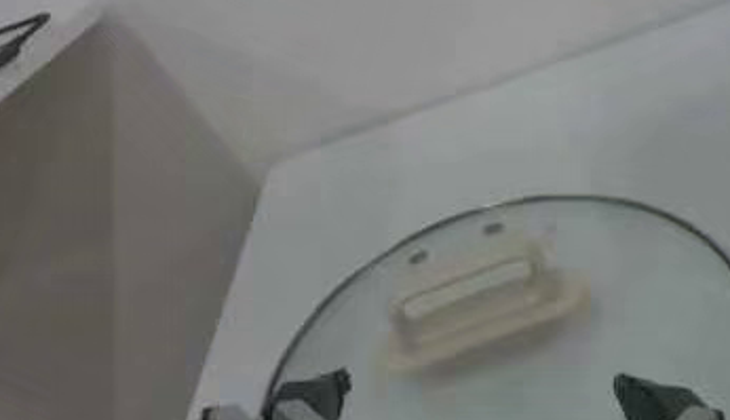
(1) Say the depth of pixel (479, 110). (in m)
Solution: 0.643
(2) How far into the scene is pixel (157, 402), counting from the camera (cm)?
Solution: 93.3
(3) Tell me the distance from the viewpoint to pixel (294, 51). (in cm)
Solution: 67.7
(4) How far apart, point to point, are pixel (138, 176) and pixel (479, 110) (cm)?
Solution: 36.4
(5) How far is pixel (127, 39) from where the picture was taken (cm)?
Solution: 68.2
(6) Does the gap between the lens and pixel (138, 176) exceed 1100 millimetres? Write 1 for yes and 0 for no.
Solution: 0
